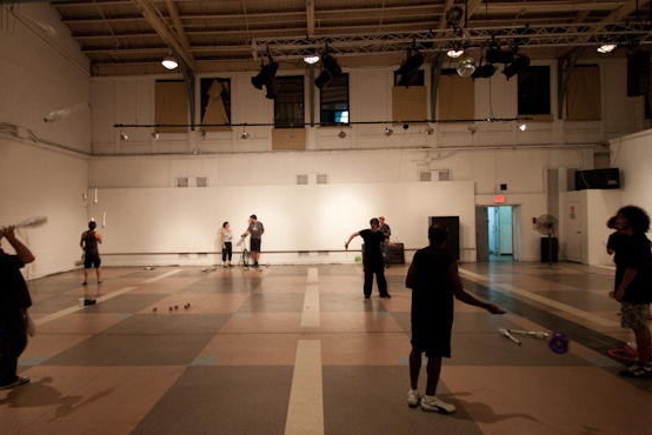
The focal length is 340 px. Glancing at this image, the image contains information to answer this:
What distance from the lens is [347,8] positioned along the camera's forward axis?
37.6 ft

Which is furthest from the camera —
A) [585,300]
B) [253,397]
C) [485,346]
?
[585,300]

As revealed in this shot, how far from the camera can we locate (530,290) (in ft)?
26.3

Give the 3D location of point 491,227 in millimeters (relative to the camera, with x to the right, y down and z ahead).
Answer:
(8012, 513, 16990)

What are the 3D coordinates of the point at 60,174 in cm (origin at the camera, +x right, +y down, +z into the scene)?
(-916, -147, 1137)

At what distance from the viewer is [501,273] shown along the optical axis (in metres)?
10.6

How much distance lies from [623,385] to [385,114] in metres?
11.7

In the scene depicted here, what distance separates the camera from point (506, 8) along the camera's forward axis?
11.1 metres

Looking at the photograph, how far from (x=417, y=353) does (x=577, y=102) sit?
15.0 m

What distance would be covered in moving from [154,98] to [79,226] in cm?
575

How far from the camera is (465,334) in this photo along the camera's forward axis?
5.03 metres

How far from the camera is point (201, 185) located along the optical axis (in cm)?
1345

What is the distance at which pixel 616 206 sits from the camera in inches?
488

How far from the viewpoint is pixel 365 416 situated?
9.38ft

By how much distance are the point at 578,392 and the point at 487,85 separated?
42.1 ft

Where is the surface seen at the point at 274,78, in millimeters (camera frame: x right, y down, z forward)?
(-1494, -3976, 9811)

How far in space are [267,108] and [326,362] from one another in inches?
458

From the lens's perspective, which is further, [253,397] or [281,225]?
[281,225]

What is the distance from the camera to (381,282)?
285 inches

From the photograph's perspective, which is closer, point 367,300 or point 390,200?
point 367,300

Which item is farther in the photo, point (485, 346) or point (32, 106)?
point (32, 106)

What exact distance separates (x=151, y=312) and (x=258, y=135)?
8.93 metres

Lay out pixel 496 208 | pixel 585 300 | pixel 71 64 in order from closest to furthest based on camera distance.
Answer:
pixel 585 300 < pixel 71 64 < pixel 496 208
